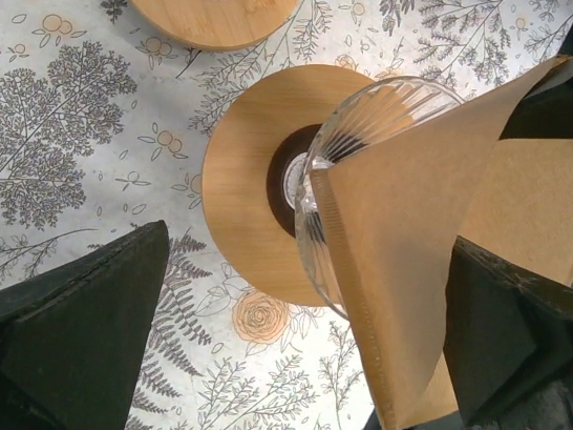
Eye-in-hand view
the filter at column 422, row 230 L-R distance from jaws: 1.4 in to the right
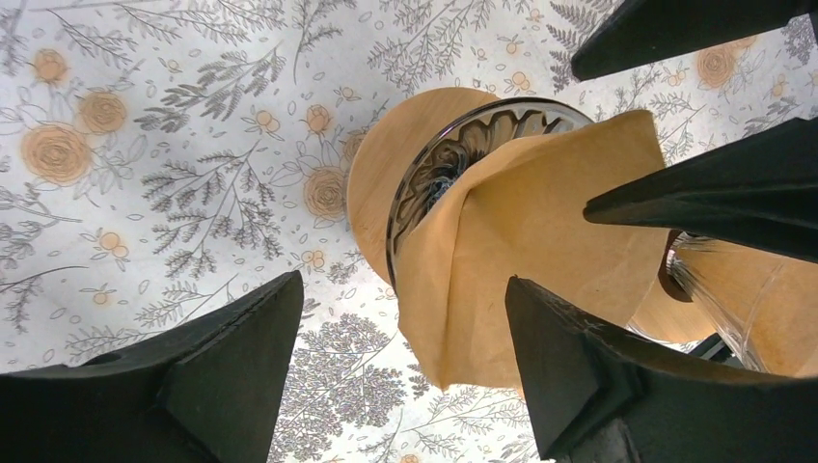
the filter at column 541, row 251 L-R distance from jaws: 2.2 in to the right
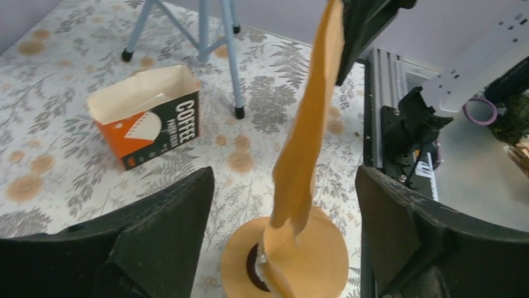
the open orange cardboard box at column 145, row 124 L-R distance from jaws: 7.9 in to the left
